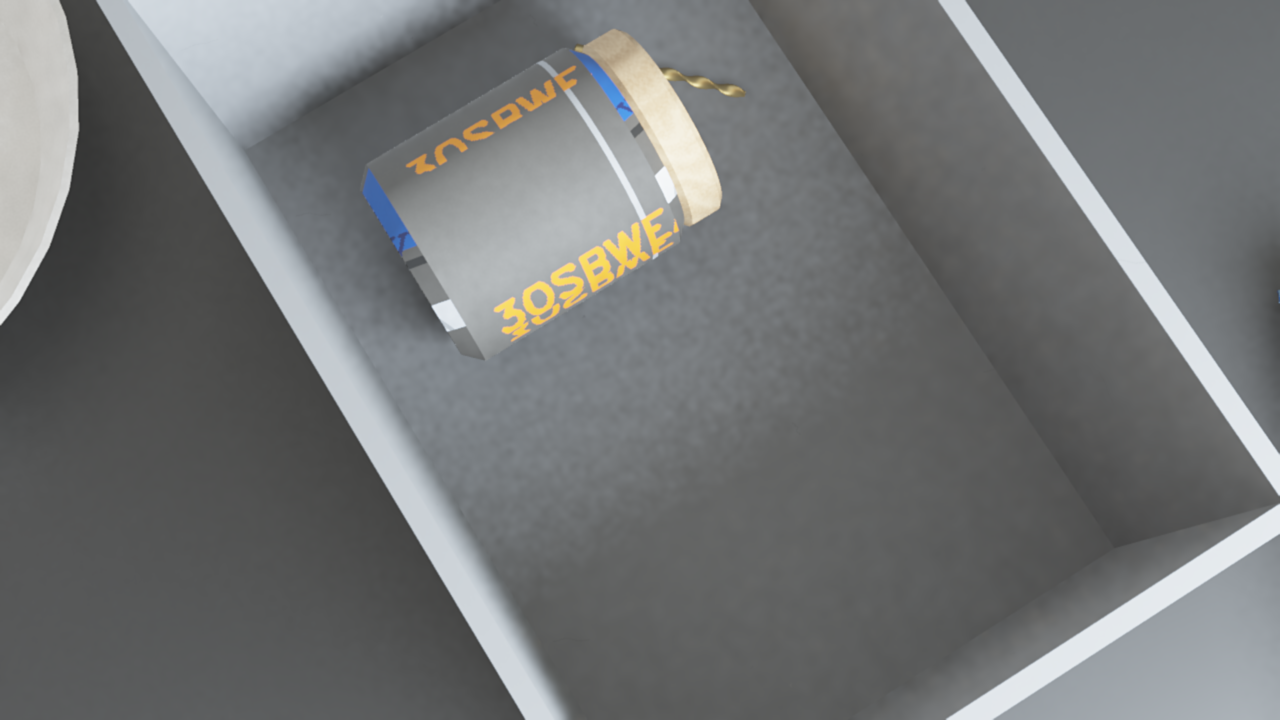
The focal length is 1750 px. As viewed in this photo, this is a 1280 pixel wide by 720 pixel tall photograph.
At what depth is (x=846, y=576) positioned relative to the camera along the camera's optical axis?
2.013ft

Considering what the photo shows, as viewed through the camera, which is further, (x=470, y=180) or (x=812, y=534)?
(x=812, y=534)

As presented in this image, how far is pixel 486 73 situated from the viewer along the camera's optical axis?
64.7cm

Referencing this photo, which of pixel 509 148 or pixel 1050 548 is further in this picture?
pixel 1050 548

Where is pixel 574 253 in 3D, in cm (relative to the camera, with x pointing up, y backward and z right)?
(3.5, -56.9, -2.1)

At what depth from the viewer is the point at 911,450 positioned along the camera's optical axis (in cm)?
62.1

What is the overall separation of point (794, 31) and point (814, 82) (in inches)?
0.88

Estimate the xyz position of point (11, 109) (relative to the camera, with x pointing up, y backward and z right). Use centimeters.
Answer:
(9.2, -64.5, -23.1)

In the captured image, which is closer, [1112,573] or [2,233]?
[1112,573]

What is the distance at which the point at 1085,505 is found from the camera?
617 mm

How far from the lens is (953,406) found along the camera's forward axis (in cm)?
62.4

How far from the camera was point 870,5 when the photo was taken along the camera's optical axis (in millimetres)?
529

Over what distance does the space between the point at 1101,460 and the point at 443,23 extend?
11.04 inches

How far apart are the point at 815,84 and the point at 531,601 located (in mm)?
211

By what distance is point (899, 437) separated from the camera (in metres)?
0.622

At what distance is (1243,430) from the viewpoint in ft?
1.489
